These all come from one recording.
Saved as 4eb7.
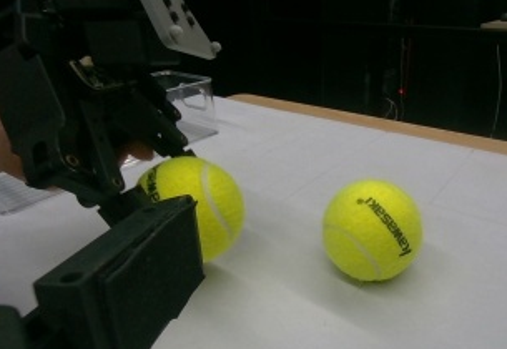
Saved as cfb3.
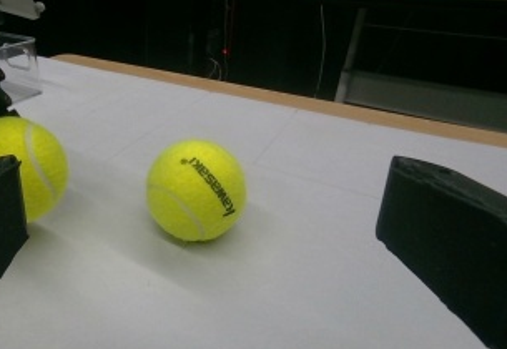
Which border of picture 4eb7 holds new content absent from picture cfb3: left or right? left
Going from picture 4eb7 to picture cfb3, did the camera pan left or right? right
